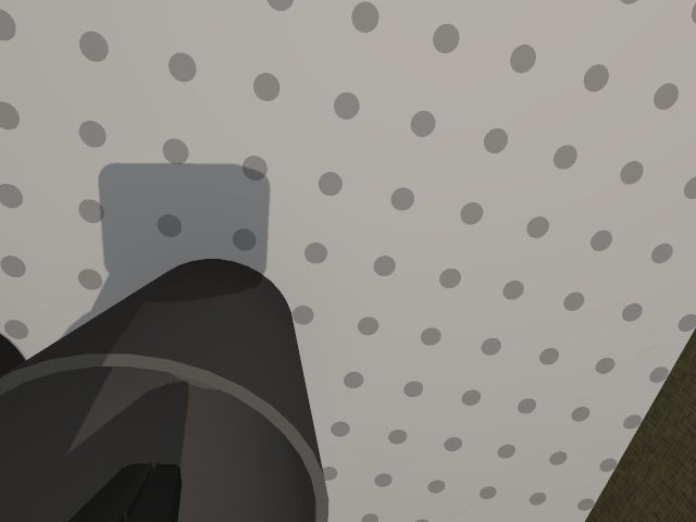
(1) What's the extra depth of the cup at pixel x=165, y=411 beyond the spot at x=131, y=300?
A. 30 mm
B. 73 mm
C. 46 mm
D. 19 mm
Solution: C. 46 mm
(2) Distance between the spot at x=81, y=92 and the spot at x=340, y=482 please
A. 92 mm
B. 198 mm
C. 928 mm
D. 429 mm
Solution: B. 198 mm
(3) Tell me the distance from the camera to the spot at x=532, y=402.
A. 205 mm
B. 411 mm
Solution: A. 205 mm
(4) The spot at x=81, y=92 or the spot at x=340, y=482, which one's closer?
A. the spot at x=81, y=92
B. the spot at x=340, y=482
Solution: A. the spot at x=81, y=92
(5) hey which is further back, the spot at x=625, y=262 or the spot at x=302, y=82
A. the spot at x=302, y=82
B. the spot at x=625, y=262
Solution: B. the spot at x=625, y=262
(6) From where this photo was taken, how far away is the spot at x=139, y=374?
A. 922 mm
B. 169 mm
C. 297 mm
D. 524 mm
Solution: B. 169 mm
